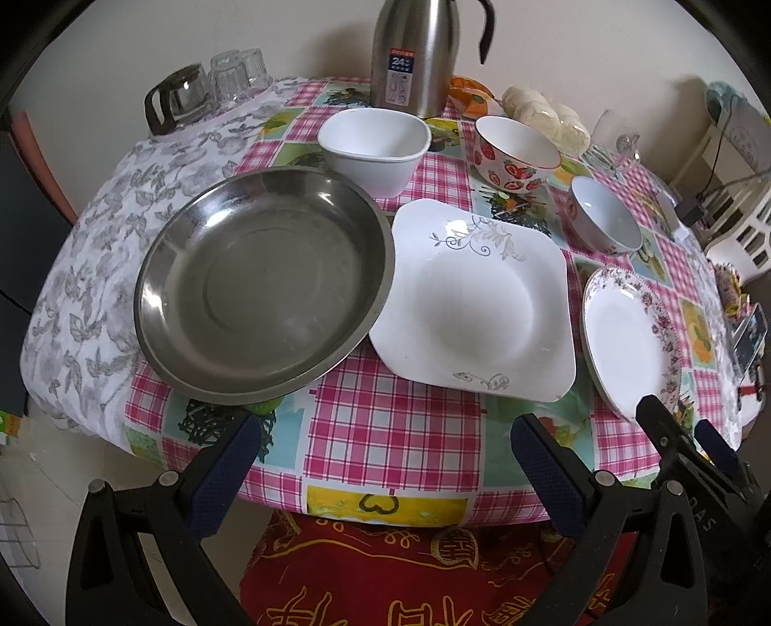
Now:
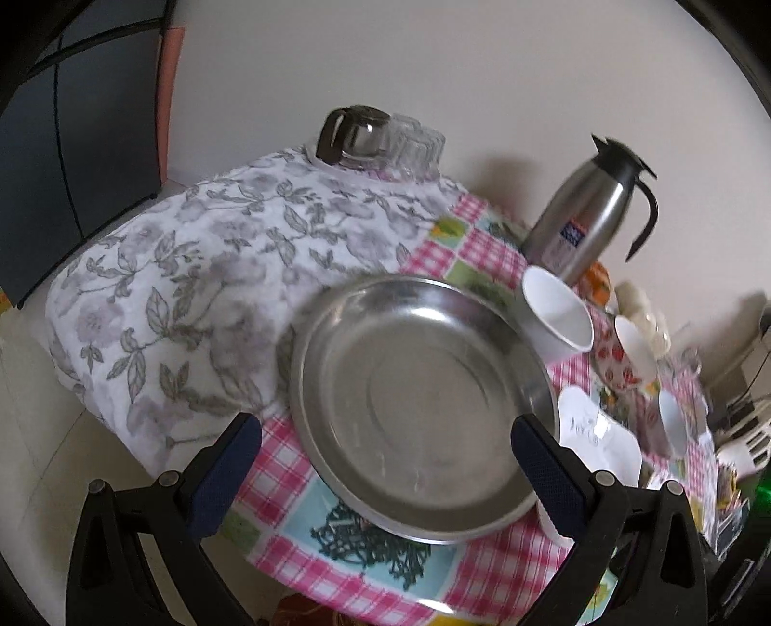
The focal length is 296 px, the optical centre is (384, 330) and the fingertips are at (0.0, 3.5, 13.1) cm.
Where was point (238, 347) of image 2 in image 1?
[121, 315]
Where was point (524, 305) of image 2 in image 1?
[318, 149]
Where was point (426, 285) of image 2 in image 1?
[215, 193]
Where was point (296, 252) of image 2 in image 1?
[146, 222]
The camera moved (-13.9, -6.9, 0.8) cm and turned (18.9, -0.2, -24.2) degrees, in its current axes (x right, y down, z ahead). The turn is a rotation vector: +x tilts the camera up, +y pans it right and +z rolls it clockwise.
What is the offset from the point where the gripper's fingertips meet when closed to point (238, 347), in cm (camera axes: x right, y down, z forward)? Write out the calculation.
In image 1: (121, 315)
Lens distortion: too large to triangulate
Estimated depth ≈ 22.2 cm
Right of the camera ≈ -11.9 cm
Down from the camera ≈ 1.4 cm
From the fingertips = (right, down, depth) − fingertips = (-11.9, 1.4, 22.2) − (0.0, 3.5, 13.1) = (-11.9, -2.1, 9.1) cm
Is that point where the fingertips would close? no
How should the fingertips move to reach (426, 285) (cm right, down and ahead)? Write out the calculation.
In image 1: (215, 193)
Lens distortion: too large to triangulate
Estimated depth ≈ 28.6 cm
Right of the camera ≈ 4.2 cm
Down from the camera ≈ -4.4 cm
From the fingertips = (right, down, depth) − fingertips = (4.2, -4.4, 28.6) − (0.0, 3.5, 13.1) = (4.2, -7.9, 15.5) cm
Is that point where the fingertips would close? no
